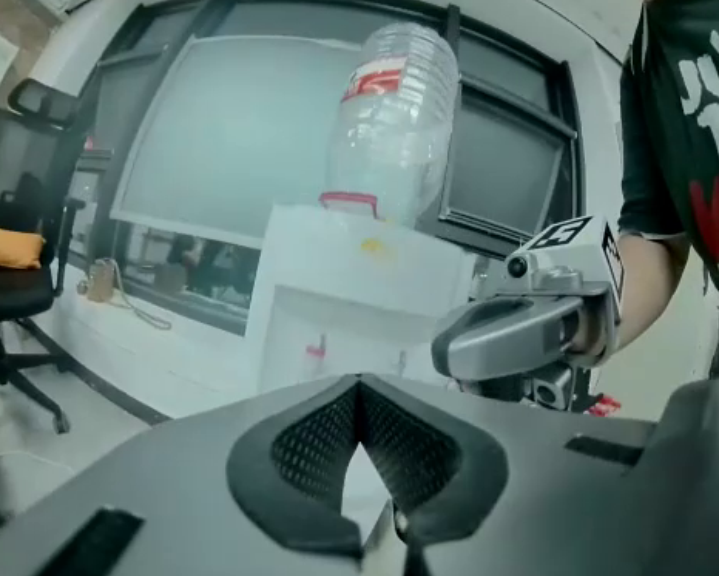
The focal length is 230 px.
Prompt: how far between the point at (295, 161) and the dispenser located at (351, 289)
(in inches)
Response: 36.5 inches.

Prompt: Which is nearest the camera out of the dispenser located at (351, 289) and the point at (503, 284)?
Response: The point at (503, 284).

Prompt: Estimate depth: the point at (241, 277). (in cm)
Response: 100.9 centimeters.

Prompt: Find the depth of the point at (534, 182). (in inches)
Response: 44.6 inches.

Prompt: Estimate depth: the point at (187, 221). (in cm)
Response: 95.2 centimeters.

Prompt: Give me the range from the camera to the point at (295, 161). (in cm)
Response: 96.1 centimeters.

